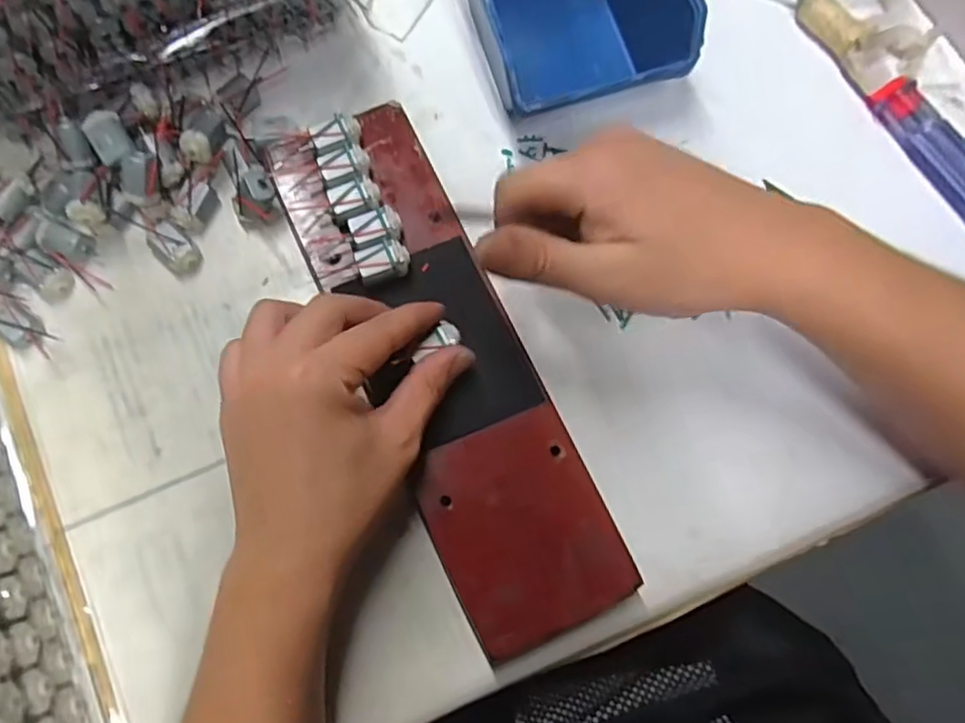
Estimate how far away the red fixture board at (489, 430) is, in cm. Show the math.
Opposite edges: (323, 123), (576, 629)
Physical size ≈ 29.1 cm
Apparent size = √((576 − 323)² + (629 − 123)²) = 566 px
Focal length ≈ 650 px
Distance = focal length × physical size / apparent size = 650 × 29.1 / 566 = 33.4 cm
